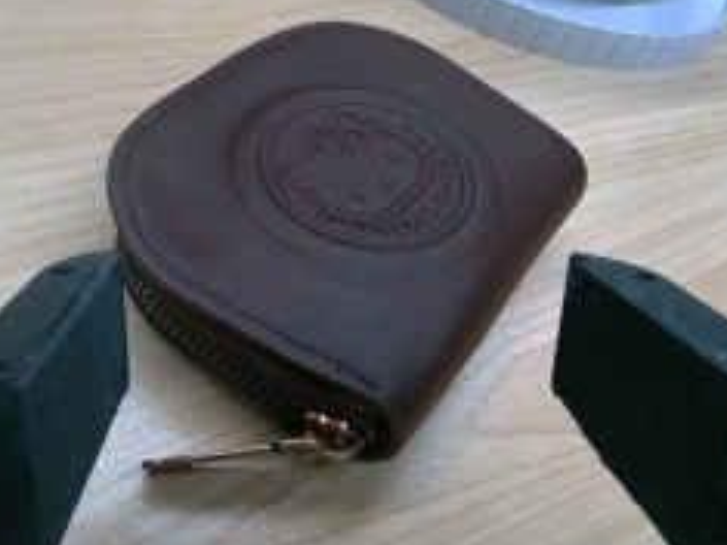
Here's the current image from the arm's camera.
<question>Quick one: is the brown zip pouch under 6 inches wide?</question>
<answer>Yes.</answer>
